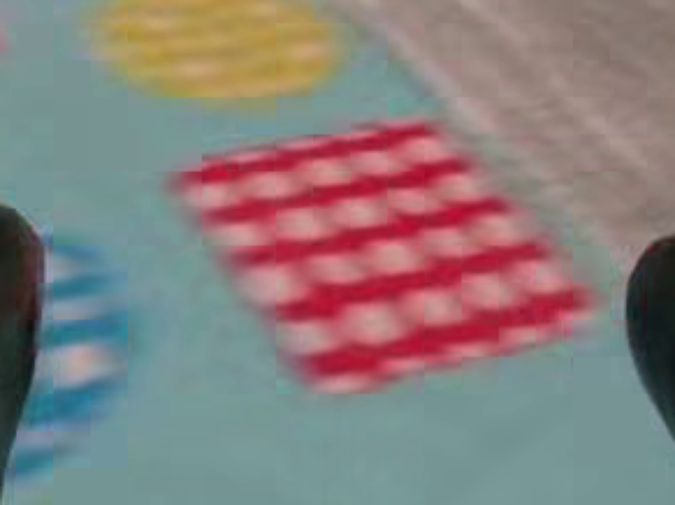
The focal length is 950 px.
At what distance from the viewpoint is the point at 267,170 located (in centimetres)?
41.8

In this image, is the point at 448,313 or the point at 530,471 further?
the point at 448,313

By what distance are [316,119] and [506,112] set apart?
10.9 cm

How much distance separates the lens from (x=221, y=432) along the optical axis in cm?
30.5

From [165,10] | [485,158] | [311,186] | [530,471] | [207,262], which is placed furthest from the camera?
[165,10]

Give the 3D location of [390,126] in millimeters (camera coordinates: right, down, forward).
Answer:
(26, -63, 464)

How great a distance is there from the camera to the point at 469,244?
40.6cm

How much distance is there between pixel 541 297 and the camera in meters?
0.39

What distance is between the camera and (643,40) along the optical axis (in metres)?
0.60

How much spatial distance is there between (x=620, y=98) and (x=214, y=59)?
23.0 cm

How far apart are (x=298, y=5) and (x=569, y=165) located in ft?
0.61

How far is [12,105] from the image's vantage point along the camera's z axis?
422 mm

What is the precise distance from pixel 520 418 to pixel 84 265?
6.63 inches

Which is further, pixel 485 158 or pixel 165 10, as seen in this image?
pixel 165 10

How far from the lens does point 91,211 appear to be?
1.234 ft

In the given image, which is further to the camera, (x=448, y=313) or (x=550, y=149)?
(x=550, y=149)

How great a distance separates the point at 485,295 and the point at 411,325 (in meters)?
0.04

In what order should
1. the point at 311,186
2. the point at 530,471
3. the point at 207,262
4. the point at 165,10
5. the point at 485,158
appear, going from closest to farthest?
the point at 530,471
the point at 207,262
the point at 311,186
the point at 485,158
the point at 165,10

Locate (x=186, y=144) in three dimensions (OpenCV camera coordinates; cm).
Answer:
(-6.8, -4.9, 42.3)

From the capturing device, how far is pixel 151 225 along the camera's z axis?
0.38 meters

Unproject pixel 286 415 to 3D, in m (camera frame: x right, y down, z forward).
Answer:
(-0.017, 0.054, 0.316)

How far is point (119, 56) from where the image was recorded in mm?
469

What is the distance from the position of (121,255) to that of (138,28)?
18.1cm
